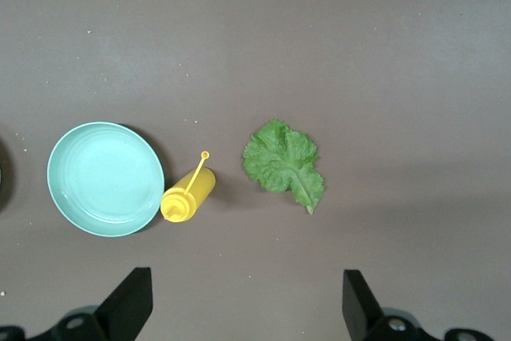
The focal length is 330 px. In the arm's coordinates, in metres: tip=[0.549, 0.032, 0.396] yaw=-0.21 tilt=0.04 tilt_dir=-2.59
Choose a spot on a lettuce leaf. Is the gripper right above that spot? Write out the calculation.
Lettuce leaf: at (280, 154)
Spot straight below the gripper: (269, 161)
Error right in the image: about 0.017 m
Error up in the image: about 0.010 m
Image right, in the arm's axes = (cos(yaw), sin(yaw)) = (cos(-0.21), sin(-0.21)) = (0.978, -0.208)
Image up, in the arm's axes = (-sin(yaw), cos(yaw)) = (0.208, 0.978)
Move = error right * image right + error up * image up = 0.017 * (0.978, -0.208) + 0.010 * (0.208, 0.978) = (0.019, 0.006) m
Goal = tip + move = (0.549, 0.032) + (0.019, 0.006) = (0.568, 0.038) m
Distance to move = sqrt(0.019^2 + 0.006^2) = 0.01992 m
Lined up (within 0.02 m)? 0.01992 < 0.02, so yes
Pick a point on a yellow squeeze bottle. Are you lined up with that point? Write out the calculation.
Yellow squeeze bottle: at (182, 199)
Spot straight below the gripper: (269, 161)
Error right in the image: about -0.108 m
Error up in the image: about -0.027 m
Image right, in the arm's axes = (cos(yaw), sin(yaw)) = (cos(-0.21), sin(-0.21)) = (0.978, -0.208)
Image up, in the arm's axes = (-sin(yaw), cos(yaw)) = (0.208, 0.978)
Move = error right * image right + error up * image up = -0.108 * (0.978, -0.208) + (-0.027) * (0.208, 0.978) = (-0.111, -0.004) m
Goal = tip + move = (0.549, 0.032) + (-0.111, -0.004) = (0.438, 0.028) m
Distance to move = sqrt((-0.111)^2 + (-0.004)^2) = 0.111 m
Lined up (within 0.02 m)? 0.111 >= 0.02, so no
